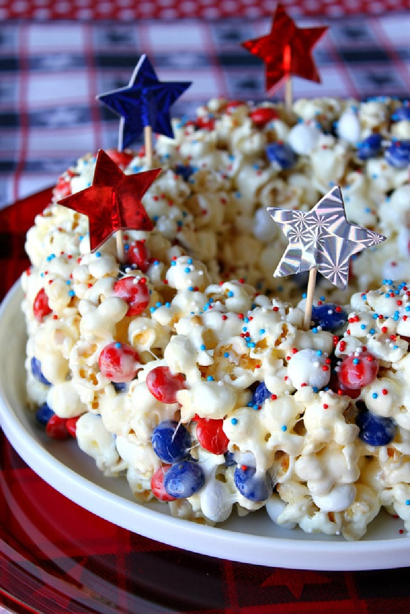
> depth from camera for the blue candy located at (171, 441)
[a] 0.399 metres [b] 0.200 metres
[a] 0.399 metres
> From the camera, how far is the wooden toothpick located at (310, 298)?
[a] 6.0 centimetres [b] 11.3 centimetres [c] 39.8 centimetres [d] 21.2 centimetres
[c] 39.8 centimetres
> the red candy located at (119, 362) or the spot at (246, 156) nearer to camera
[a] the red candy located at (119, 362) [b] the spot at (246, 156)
[a] the red candy located at (119, 362)
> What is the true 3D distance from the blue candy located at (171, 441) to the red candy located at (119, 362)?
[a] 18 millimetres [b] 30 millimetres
[b] 30 millimetres
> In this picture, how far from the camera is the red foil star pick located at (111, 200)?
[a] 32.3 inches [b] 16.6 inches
[b] 16.6 inches
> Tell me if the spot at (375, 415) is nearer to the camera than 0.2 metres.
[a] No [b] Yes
[a] No
